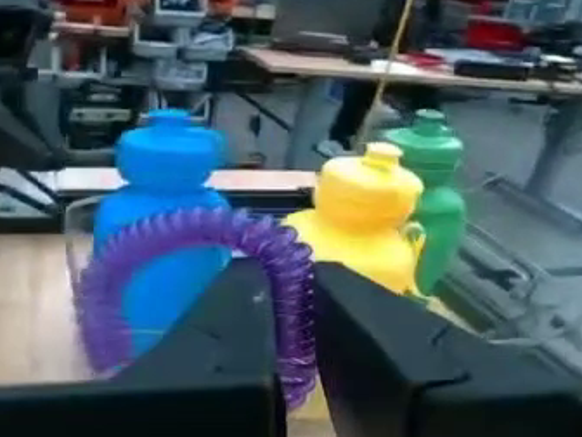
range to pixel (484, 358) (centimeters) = 6.8
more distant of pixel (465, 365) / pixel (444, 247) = pixel (444, 247)
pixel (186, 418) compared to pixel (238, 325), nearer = pixel (186, 418)
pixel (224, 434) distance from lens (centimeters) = 3.5
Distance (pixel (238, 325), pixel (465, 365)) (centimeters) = 2.7
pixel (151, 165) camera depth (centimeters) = 27.0
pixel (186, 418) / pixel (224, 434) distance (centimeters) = 0.3
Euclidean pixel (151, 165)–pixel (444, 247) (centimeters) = 25.1
